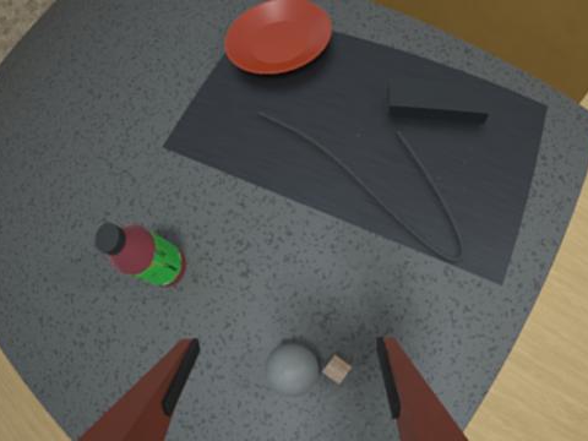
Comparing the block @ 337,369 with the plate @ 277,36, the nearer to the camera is the block.
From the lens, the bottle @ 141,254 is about 0.38 m away.
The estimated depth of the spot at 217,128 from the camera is 0.53 m.
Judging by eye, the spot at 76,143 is 0.58 m from the camera.
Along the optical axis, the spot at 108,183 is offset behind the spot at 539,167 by 0.10 m.
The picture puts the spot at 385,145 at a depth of 0.48 m.
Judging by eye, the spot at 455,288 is 0.42 m from the camera.
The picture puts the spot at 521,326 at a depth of 0.39 m.
